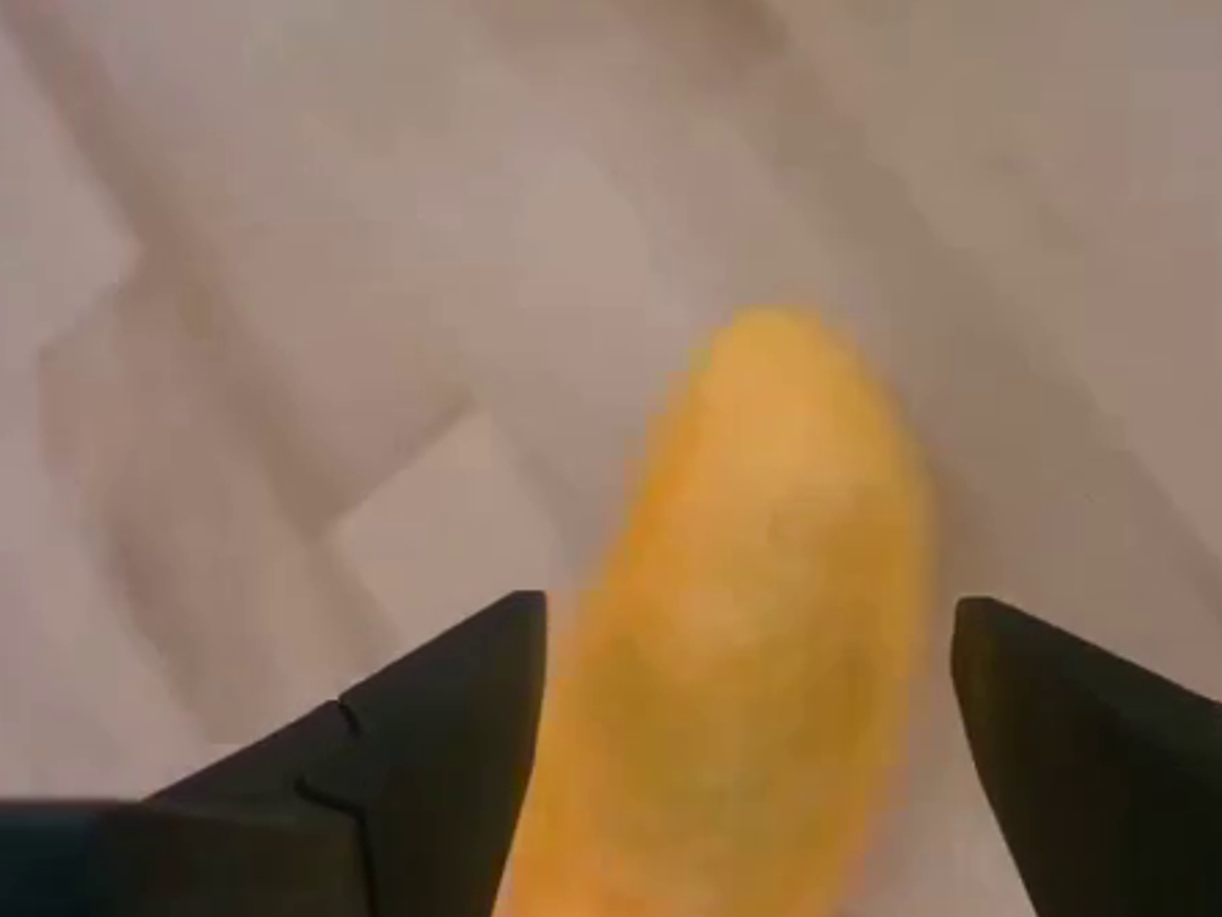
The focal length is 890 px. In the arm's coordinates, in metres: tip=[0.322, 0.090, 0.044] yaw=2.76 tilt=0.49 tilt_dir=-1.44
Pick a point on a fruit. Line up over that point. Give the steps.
Fruit: at (745, 621)
Spot straight below the gripper: (807, 601)
Offset right in the image ≈ -0.010 m
Offset up in the image ≈ -0.004 m
Image right, in the arm's axes = (cos(yaw), sin(yaw)) = (cos(2.76), sin(2.76)) = (-0.928, 0.372)
Image up, in the arm's axes = (-sin(yaw), cos(yaw)) = (-0.372, -0.928)
Move = offset right * image right + offset up * image up = -0.010 * (-0.928, 0.372) + (-0.004) * (-0.372, -0.928) = (0.011, 0.000) m
Goal = tip + move = (0.322, 0.090) + (0.011, 0.000) = (0.333, 0.090) m
Distance to move = sqrt(0.011^2 + 0.000^2) = 0.011 m
Lined up before moving (within 0.02 m)? 0.011 < 0.02, so yes
